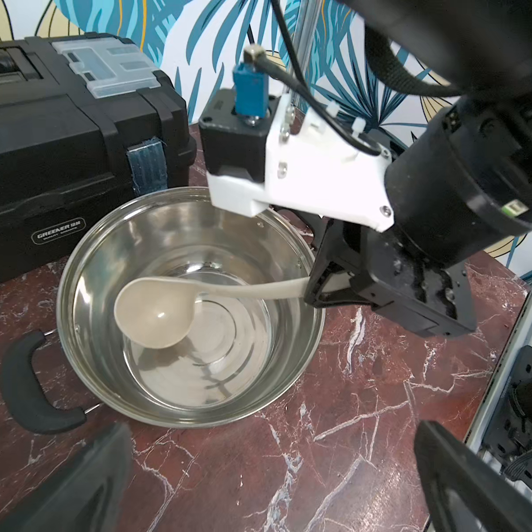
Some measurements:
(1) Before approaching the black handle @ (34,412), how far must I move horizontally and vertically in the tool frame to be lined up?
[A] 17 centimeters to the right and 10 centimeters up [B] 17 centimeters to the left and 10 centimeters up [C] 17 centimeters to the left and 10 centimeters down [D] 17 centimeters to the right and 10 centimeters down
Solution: C
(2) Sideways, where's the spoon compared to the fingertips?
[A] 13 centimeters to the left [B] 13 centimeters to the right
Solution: A
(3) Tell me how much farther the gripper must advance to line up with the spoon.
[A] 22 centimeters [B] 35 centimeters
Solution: A
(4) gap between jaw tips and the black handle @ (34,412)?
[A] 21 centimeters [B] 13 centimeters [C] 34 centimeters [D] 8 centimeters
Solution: A
